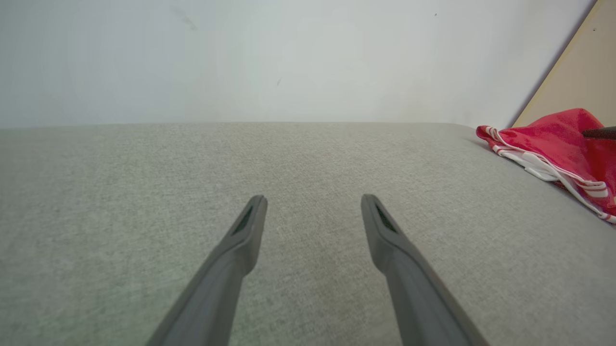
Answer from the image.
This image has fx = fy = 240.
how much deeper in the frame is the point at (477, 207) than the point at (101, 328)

12.2 cm

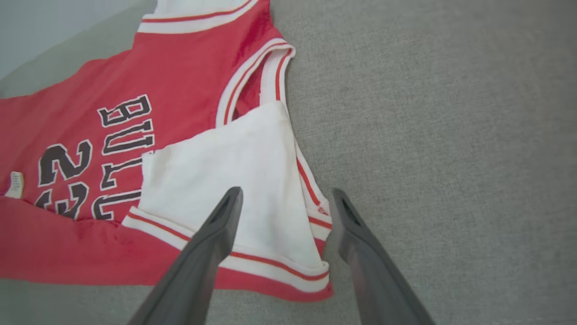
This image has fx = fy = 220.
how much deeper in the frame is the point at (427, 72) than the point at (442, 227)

2.9 cm

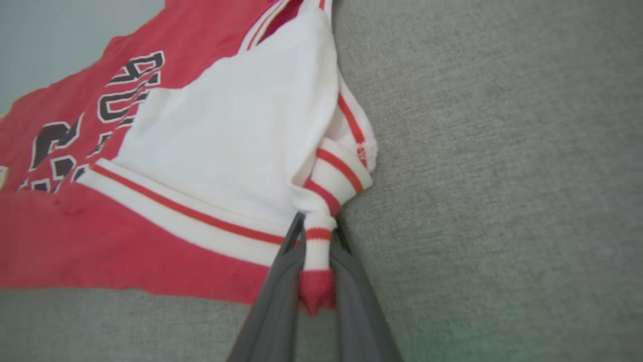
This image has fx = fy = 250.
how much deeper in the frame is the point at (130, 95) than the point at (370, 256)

8.0 cm

